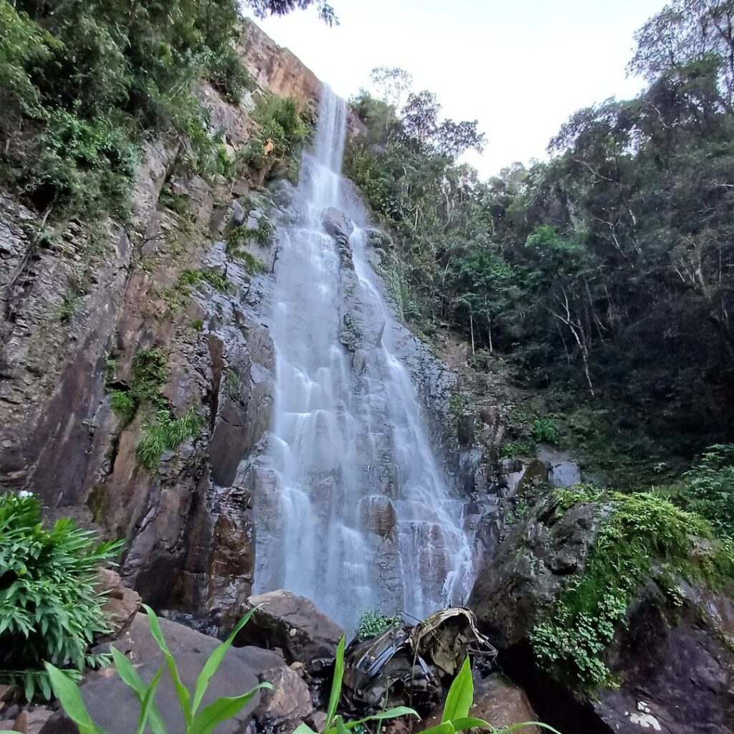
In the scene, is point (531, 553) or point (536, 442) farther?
point (536, 442)

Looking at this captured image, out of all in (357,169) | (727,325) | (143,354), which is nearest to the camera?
(143,354)

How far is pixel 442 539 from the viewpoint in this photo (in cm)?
939

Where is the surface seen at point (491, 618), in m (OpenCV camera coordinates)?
(1.31, 2.64, 4.93)

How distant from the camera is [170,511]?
6.61 meters

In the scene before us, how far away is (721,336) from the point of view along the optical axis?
34.6 ft

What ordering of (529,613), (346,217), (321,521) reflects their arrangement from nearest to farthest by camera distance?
1. (529,613)
2. (321,521)
3. (346,217)

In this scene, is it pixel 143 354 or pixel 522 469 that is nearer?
pixel 143 354

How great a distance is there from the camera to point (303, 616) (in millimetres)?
5469

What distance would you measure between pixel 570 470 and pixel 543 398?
3000 mm

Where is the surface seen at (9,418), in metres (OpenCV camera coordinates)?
(-3.77, 0.55, 4.94)

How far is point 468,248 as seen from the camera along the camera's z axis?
62.4 feet

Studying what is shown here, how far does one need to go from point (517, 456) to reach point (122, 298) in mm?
9318

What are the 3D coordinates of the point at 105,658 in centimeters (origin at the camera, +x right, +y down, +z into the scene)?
(-181, 201, 324)

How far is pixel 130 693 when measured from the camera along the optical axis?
2.73 meters

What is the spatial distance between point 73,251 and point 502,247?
55.7 feet

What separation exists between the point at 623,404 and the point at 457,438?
469 centimetres

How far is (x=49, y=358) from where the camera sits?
18.1 ft

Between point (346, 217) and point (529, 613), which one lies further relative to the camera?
point (346, 217)

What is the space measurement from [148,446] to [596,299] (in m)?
13.3

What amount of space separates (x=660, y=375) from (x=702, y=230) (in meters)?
3.54

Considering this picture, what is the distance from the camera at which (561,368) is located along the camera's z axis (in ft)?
48.7

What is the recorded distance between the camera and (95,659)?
321 centimetres
